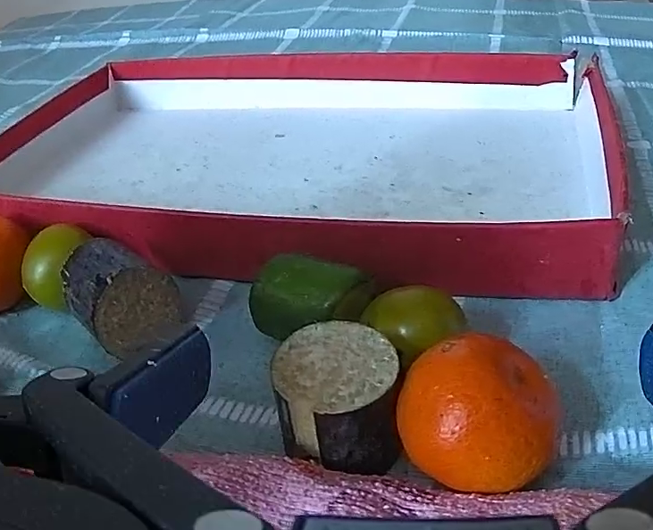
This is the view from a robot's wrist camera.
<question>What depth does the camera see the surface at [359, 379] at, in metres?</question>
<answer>0.168 metres</answer>
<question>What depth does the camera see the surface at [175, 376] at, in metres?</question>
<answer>0.116 metres</answer>
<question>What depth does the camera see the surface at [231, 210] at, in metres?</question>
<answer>0.312 metres</answer>
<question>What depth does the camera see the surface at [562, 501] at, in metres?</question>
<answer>0.147 metres</answer>
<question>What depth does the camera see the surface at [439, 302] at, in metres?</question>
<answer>0.198 metres</answer>
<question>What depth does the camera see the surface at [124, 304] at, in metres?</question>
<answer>0.221 metres</answer>
